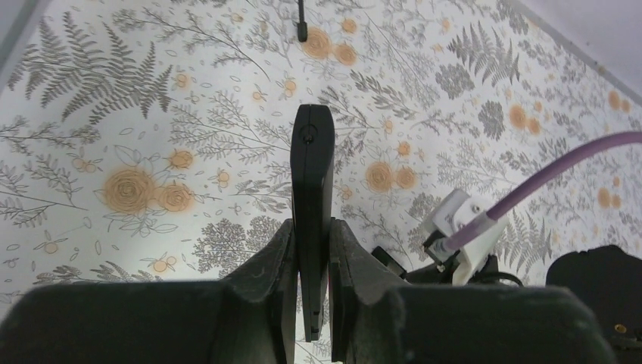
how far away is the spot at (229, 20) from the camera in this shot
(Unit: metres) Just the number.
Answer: 0.355
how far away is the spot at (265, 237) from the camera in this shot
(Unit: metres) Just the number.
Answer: 0.355
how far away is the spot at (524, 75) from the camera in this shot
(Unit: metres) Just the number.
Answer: 0.542
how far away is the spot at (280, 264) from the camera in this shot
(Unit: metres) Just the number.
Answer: 0.091
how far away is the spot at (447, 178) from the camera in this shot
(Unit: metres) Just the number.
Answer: 0.460
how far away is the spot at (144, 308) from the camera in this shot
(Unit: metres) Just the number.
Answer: 0.032
